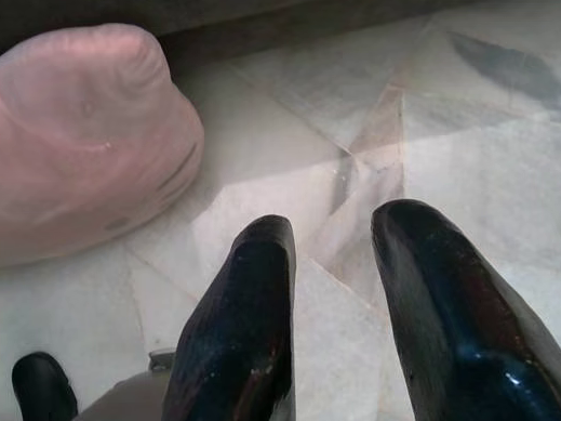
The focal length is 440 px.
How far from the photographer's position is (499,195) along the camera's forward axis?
673 mm

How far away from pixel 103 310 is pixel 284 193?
1.031 ft

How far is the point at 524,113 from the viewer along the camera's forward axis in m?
0.70

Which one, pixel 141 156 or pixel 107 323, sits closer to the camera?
pixel 141 156

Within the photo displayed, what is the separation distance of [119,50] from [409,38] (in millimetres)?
531

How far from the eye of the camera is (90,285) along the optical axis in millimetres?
629

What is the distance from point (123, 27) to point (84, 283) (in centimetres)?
41.3

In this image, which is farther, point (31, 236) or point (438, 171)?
point (438, 171)

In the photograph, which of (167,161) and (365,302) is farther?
(365,302)

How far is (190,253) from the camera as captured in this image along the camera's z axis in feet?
2.10

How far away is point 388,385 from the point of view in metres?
0.61

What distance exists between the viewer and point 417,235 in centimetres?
7.7

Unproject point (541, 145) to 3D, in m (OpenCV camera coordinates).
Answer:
(0.408, -0.101, 0.691)

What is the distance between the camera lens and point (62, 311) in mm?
624

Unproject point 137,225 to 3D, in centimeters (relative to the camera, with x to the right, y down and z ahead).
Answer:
(-20.3, 2.2, 61.7)

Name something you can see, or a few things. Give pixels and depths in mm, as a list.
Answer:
- pink pillow (47, 141): 367 mm

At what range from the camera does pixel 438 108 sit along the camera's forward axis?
69.8cm

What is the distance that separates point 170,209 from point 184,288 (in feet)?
0.39
